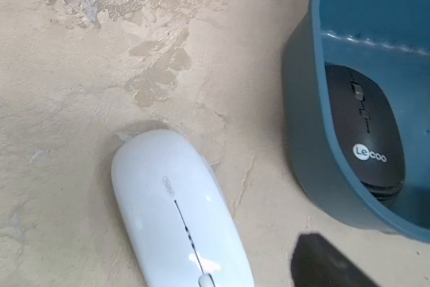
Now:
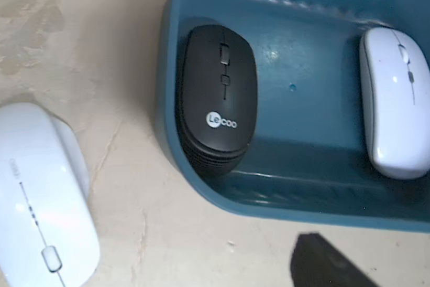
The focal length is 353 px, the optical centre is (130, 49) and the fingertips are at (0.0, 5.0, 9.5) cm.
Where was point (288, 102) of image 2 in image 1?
[427, 147]
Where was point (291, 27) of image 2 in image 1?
[414, 72]
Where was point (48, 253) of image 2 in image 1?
[205, 283]
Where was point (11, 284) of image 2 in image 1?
out of view
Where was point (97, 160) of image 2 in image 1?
[234, 195]
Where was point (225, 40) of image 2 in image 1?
[354, 79]
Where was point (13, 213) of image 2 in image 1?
[168, 233]
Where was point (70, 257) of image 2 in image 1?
out of view
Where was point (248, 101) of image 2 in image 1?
[391, 137]
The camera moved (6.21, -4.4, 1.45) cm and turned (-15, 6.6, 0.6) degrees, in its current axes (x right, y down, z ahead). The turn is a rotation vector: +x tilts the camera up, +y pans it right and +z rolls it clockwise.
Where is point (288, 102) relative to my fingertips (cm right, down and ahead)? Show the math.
Match in image 1: (427, 147)
Lens distortion: small
With the camera's turn undone = (427, 147) rotated by (15, -6.6, -0.6) degrees = (356, 46)
Shift in x = 356 - 288 = 68 px
Pixels from centre = 356 - 130 = 226 px
Depth = (focal length · move right - pixels from centre · move ahead) / shift = (353 · 6.21 - 226 · 1.45) / 68 = (2192.13 - 327.7) / 68 = 1864.43 / 68 = 27.4 cm
Right of the camera ≈ 12.4 cm
Down from the camera ≈ 3.9 cm
From the fingertips = (right, down, depth) - fingertips = (12.4, 3.9, 27.4) - (0.0, 5.0, 9.5) = (12.4, -1.1, 17.9) cm
If I closed now, would that point be between the fingertips? no
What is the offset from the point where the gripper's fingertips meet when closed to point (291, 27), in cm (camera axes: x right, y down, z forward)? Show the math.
Match in image 1: (414, 72)
Lens distortion: small
With the camera's turn undone = (414, 72) rotated by (15, -6.6, -0.6) degrees = (356, -22)
Shift in x = 356 - 291 = 65 px
Pixels from centre = 356 - 130 = 226 px
Depth = (focal length · move right - pixels from centre · move ahead) / shift = (353 · 6.21 - 226 · 1.45) / 65 = (2192.13 - 327.7) / 65 = 1864.43 / 65 = 28.7 cm
Right of the camera ≈ 13.2 cm
Down from the camera ≈ -1.7 cm
From the fingertips = (right, down, depth) - fingertips = (13.2, -1.7, 28.7) - (0.0, 5.0, 9.5) = (13.2, -6.7, 19.2) cm
If I closed now, would that point be between the fingertips? no
